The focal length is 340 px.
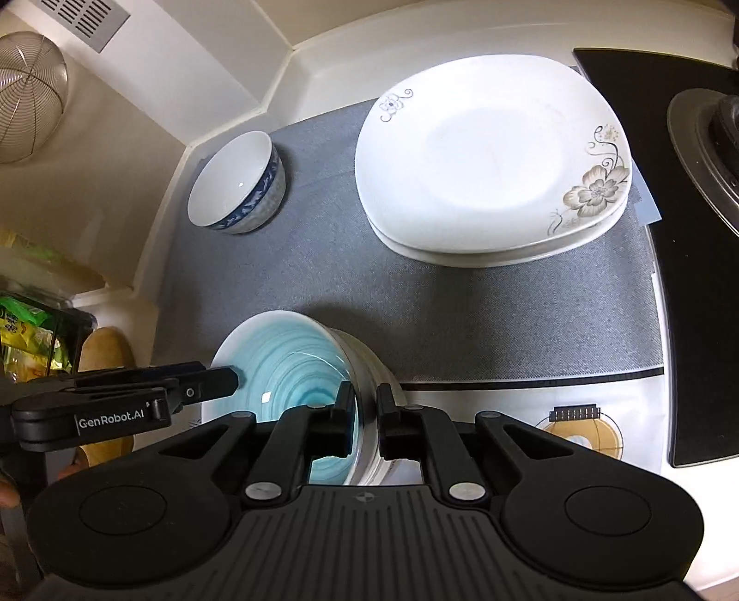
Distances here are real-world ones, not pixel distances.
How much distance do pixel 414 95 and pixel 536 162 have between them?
0.462ft

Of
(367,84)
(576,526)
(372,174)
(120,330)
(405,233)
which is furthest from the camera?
(120,330)

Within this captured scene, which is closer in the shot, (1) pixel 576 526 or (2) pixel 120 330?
(1) pixel 576 526

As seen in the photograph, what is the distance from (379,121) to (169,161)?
0.318 metres

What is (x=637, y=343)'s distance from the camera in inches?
6.59

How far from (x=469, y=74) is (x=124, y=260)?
0.443 m

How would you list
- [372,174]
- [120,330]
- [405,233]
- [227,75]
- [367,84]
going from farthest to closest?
[120,330] > [367,84] > [227,75] > [372,174] > [405,233]

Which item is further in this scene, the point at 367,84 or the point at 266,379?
the point at 367,84

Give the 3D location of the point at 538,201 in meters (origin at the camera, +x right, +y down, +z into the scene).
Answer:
(0.129, -0.075, 0.215)

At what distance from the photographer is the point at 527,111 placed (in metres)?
0.237

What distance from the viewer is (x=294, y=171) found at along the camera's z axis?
35.7 cm

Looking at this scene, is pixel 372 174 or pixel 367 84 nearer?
pixel 372 174

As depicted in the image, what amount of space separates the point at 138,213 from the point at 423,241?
36.9 cm

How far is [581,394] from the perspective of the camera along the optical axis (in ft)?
0.580

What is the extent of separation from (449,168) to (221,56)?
0.983ft

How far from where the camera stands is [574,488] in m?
0.049

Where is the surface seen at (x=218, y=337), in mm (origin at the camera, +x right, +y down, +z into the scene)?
(-144, 34, 328)

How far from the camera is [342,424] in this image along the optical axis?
9.2 centimetres

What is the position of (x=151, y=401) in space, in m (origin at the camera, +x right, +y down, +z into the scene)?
(-0.114, 0.053, 0.157)

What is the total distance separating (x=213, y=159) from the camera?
1.162 feet

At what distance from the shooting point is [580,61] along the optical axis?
24.3 centimetres

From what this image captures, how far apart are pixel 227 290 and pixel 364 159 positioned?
0.195m

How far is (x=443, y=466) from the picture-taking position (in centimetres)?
6.3
